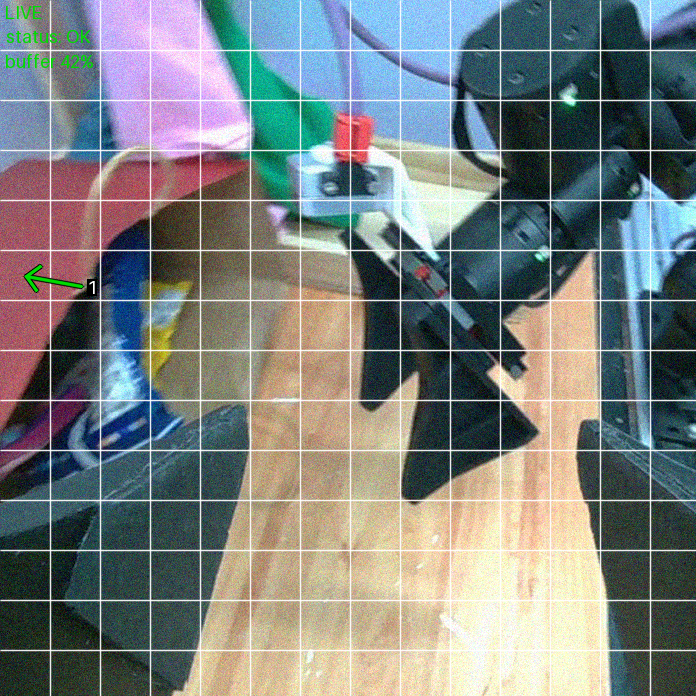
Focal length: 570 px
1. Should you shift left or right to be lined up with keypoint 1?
Left
